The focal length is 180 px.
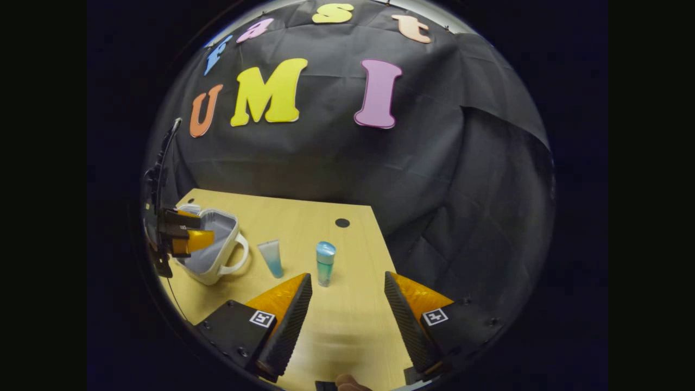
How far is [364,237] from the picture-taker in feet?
2.044

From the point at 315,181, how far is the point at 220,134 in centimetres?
52.0

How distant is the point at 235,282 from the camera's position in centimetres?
36.3

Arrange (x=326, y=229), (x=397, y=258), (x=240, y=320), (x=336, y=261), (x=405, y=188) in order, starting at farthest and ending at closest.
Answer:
1. (x=397, y=258)
2. (x=405, y=188)
3. (x=326, y=229)
4. (x=336, y=261)
5. (x=240, y=320)

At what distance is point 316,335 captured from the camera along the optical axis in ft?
0.943

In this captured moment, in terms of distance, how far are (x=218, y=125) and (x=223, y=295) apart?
2.493 ft

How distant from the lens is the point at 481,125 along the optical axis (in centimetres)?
54.1

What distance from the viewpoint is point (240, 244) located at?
48.1cm

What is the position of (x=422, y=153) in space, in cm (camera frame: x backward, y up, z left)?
(-69.6, 29.0, -34.5)

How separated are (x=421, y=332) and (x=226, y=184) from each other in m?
0.935

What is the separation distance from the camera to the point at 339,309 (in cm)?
36.0

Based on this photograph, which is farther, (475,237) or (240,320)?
(475,237)

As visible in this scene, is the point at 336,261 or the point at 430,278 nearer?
the point at 336,261

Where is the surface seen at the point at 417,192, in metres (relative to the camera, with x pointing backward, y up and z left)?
(-0.811, 0.107, -0.357)

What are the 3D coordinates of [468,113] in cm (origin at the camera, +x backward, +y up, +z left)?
(-57.6, 54.3, -60.4)

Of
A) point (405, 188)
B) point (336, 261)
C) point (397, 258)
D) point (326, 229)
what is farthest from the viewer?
point (397, 258)

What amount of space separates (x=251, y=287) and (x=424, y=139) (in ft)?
2.836

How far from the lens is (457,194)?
0.771 m

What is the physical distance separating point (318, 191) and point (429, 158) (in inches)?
20.64

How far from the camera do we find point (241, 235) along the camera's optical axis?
0.471 metres

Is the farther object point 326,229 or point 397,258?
point 397,258

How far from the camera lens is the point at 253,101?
1.695 ft

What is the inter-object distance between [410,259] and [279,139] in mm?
1105
